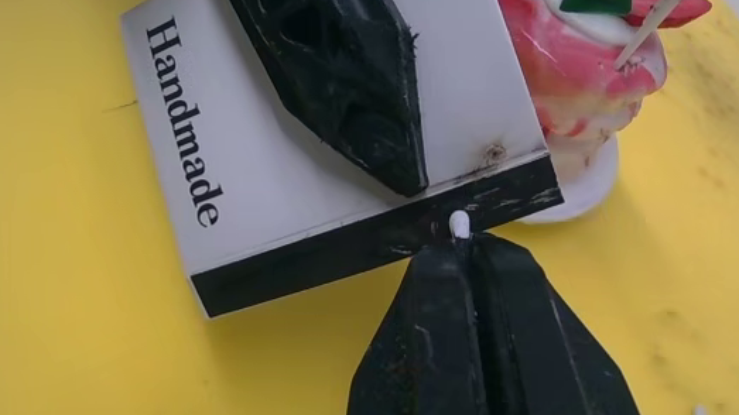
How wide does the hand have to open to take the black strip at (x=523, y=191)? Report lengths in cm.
roughly 1.1 cm
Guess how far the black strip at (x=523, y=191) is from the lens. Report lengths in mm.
roughly 111 mm
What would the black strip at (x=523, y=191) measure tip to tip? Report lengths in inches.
roughly 3.4 in
